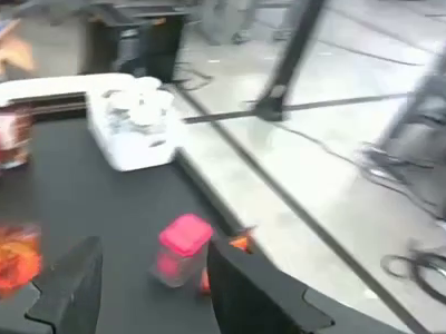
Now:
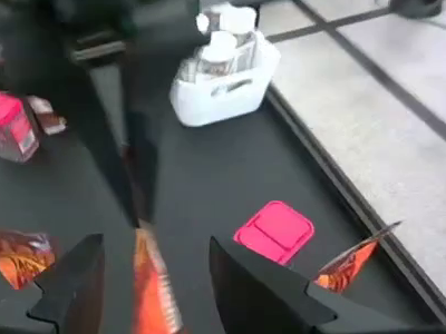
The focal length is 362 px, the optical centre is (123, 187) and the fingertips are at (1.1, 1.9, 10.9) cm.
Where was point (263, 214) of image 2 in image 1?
[180, 222]
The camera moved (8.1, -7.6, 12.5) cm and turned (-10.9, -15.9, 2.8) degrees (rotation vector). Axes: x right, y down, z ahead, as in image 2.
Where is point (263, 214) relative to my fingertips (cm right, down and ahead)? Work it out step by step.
In image 1: (180, 222)
Lens distortion: small
Without the rotation = (180, 222) rotated by (10.9, 15.9, -2.8) degrees = (291, 147)
Parallax in y = 147 - 214 = -67 px
Pixels from centre = 147 - 187 = -40 px
Depth = (focal length × move down - pixels from centre × move ahead) / parallax = (362 × (-7.6) - (-40) × 12.5) / (-67) = (-2751.2 - (-500)) / (-67) = -2251.2 / (-67) = 33.6 cm
Right of the camera = (x - centre x) × depth / focal length = (263 - 123) × 33.6 / 362 = 13.0 cm
Down from the camera = (y - centre y) × depth / focal length = (214 - 187) × 33.6 / 362 = 2.5 cm
From the fingertips = (right, down, depth) - fingertips = (13.0, 2.5, 33.6) - (1.1, 1.9, 10.9) = (11.9, 0.6, 22.7) cm
Would the fingertips close on that exact spot? no
